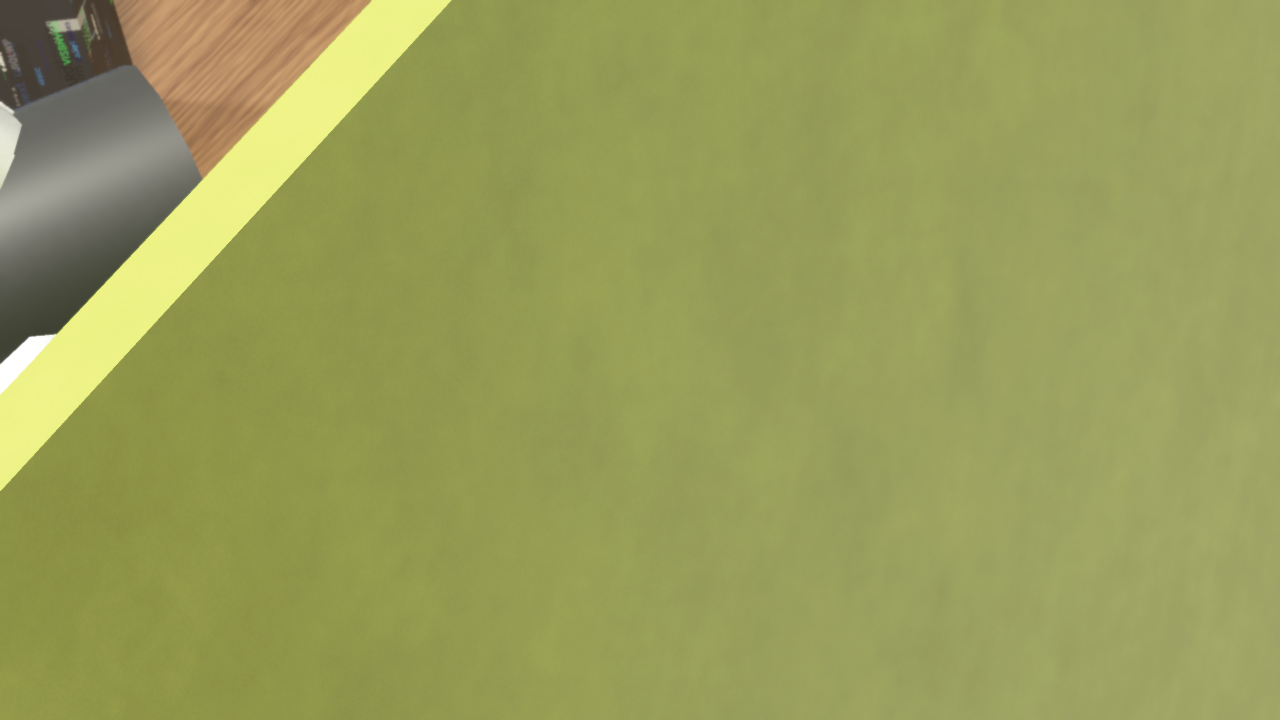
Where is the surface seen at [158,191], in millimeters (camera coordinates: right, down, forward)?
(-143, -50, 1126)

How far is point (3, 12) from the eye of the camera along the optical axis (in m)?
1.739

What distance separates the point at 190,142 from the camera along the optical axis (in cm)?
178.6

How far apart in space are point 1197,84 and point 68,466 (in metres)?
0.653

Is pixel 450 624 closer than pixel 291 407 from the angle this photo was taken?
No

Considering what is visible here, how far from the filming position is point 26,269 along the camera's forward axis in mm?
1114

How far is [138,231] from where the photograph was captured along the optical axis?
1.123m

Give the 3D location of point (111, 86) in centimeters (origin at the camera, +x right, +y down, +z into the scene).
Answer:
(-16.0, -8.3, 114.9)

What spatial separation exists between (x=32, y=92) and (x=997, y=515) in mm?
677

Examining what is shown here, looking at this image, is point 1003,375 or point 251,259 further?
point 1003,375

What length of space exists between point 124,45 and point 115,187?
693 mm

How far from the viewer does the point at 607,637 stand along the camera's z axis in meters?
1.020

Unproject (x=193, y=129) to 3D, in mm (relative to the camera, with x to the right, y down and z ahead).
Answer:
(-211, -109, 1795)

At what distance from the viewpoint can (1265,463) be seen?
58.35 inches

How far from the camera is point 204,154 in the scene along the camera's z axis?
69.88 inches

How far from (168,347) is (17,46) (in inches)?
37.72

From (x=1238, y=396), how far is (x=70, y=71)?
60.1 cm

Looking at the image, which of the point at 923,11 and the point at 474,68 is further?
the point at 923,11

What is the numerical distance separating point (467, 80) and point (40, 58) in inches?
34.45

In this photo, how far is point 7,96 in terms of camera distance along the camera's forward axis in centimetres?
176.7

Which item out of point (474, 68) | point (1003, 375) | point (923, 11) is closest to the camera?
point (474, 68)

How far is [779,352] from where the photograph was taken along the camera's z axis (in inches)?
42.76

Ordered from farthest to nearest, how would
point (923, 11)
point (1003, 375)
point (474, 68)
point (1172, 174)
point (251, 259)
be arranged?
point (1172, 174), point (1003, 375), point (923, 11), point (474, 68), point (251, 259)
